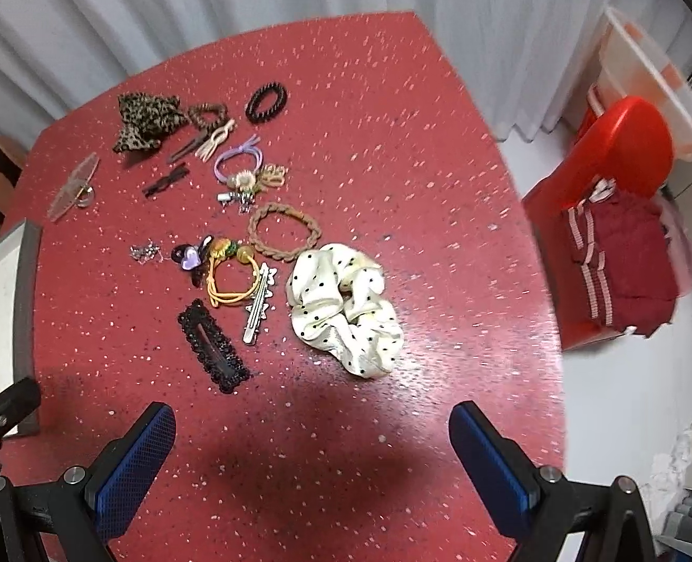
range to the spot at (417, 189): 0.269 m
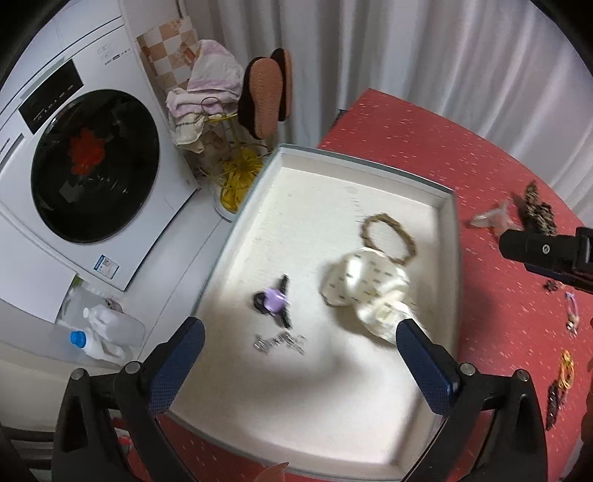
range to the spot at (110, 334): 0.535 m
